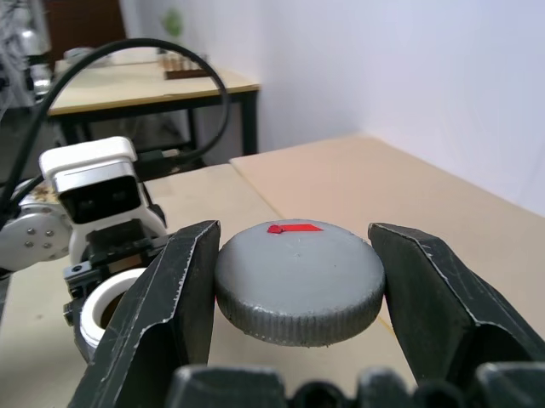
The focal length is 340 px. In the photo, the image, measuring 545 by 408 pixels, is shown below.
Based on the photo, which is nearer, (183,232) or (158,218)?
(183,232)

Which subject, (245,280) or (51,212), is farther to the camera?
(51,212)

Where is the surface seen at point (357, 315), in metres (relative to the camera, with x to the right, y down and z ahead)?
(0.020, 0.025, 0.075)

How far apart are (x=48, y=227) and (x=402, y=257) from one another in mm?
252

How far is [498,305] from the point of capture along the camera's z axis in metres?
0.06

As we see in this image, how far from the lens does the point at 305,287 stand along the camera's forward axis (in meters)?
0.08

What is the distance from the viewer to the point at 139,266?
0.21 metres

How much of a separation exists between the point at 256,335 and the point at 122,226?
16.3 centimetres

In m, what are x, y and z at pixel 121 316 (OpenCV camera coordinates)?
(-0.027, 0.021, 0.061)

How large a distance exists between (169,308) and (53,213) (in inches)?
8.92

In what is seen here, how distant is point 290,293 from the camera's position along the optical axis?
7.9 cm

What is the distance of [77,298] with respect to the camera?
196 millimetres

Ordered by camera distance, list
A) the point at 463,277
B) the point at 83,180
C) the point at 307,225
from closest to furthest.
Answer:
the point at 463,277 < the point at 307,225 < the point at 83,180

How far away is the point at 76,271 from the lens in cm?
20.2

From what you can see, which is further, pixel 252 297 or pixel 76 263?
pixel 76 263

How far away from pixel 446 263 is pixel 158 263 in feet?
0.20

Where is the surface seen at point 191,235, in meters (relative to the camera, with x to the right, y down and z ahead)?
(-0.019, 0.008, 0.081)

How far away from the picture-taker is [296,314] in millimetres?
72

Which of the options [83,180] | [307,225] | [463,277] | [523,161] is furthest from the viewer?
[523,161]

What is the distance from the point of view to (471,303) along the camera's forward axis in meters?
0.06

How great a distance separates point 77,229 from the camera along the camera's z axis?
0.659 ft
